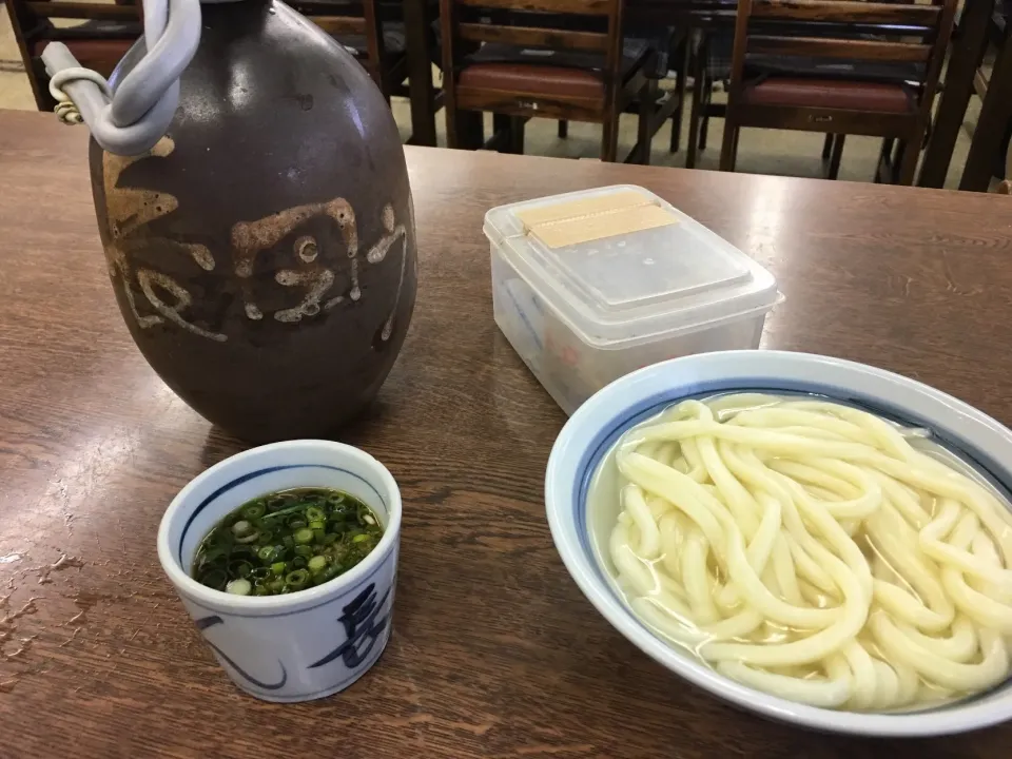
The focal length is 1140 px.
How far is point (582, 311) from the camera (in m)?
0.526
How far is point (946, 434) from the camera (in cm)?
46.4
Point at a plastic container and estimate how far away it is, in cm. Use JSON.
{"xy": [621, 296], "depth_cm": 53.2}
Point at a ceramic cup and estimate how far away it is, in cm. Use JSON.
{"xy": [299, 619], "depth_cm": 39.4}
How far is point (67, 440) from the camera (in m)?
0.541
